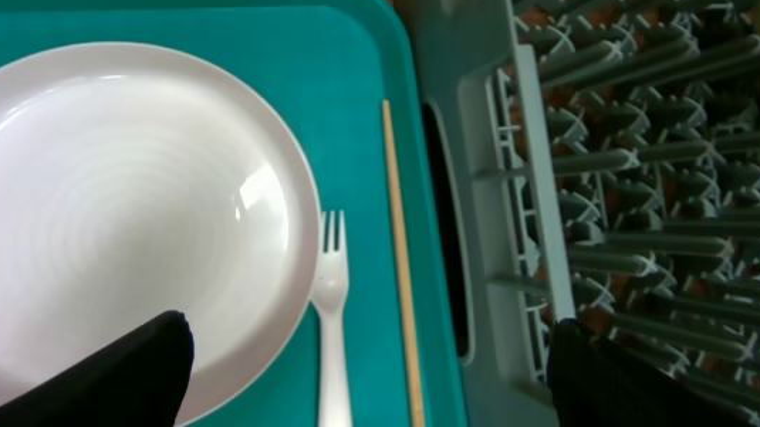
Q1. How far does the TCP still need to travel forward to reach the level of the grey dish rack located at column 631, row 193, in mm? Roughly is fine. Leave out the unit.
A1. 198

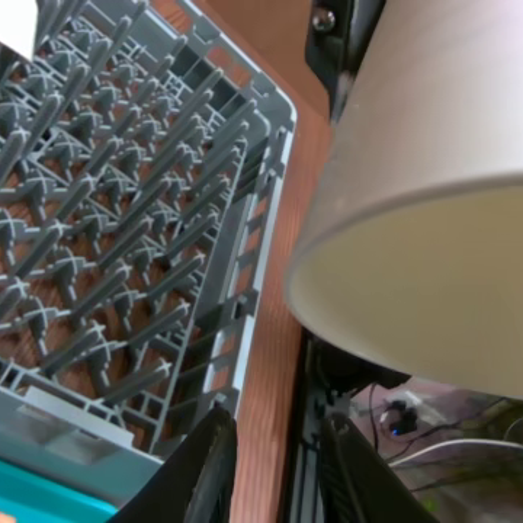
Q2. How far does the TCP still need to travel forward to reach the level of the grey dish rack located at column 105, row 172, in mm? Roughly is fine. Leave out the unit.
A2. 376

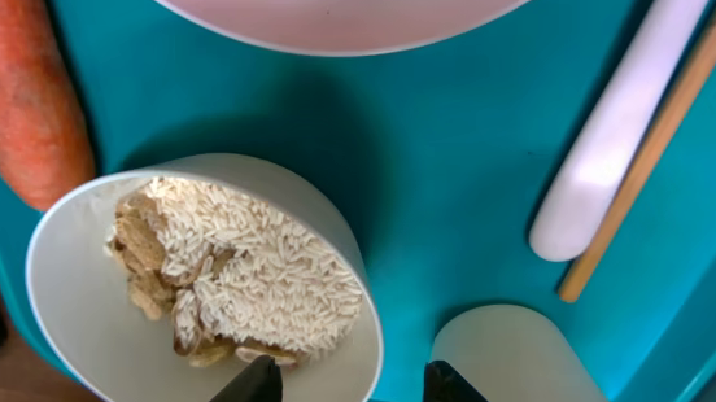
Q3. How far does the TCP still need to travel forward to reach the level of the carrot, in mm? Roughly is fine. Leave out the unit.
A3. 64

